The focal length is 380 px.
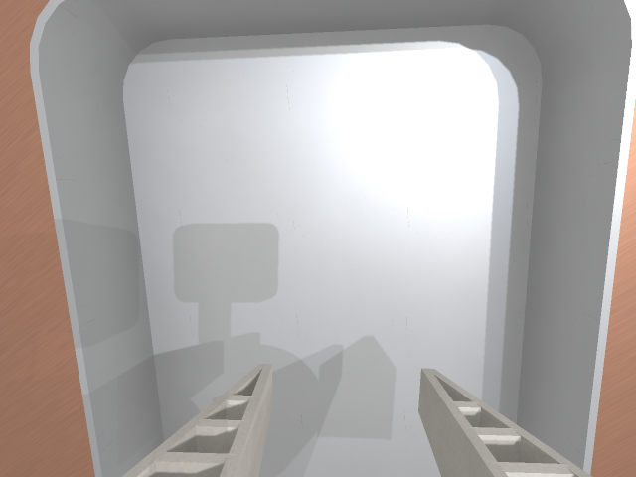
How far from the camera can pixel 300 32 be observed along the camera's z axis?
0.169 metres

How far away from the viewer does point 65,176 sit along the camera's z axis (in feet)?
0.456

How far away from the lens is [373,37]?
16.9cm

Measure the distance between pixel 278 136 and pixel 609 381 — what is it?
0.212 meters

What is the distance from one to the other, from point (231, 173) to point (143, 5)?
7.3 centimetres

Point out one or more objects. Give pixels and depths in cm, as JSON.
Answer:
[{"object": "bin", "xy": [336, 215], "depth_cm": 18.5}]

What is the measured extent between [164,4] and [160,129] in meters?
0.058

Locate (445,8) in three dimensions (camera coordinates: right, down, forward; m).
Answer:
(0.050, -0.090, 0.148)

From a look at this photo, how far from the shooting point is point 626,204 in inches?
7.14

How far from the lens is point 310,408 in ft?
0.673

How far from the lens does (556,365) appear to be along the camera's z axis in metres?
0.164

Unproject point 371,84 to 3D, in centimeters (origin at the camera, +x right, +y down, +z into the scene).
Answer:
(2.4, -7.0, 17.3)

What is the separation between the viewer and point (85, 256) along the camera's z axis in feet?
0.491

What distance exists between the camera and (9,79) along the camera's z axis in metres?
0.182

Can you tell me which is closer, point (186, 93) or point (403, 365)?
point (186, 93)

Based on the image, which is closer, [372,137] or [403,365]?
[372,137]

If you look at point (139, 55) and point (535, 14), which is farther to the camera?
point (139, 55)

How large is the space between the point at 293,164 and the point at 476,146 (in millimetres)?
86
